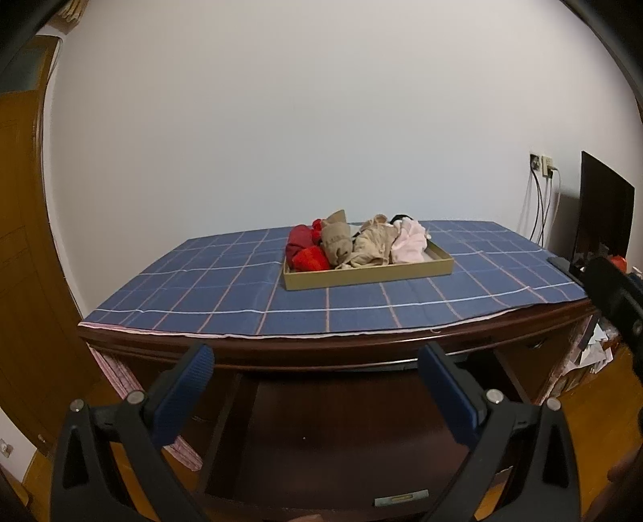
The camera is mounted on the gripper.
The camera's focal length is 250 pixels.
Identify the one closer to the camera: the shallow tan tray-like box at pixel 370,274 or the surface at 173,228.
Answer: the shallow tan tray-like box at pixel 370,274
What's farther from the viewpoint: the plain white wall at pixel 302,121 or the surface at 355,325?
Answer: the plain white wall at pixel 302,121
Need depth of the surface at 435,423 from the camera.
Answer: 28.9 centimeters
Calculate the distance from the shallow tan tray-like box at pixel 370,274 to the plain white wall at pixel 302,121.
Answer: 54.5 centimeters
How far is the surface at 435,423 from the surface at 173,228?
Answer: 94.8 centimeters
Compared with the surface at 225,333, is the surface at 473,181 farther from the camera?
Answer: yep
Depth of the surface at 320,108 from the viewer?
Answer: 63.2 centimeters
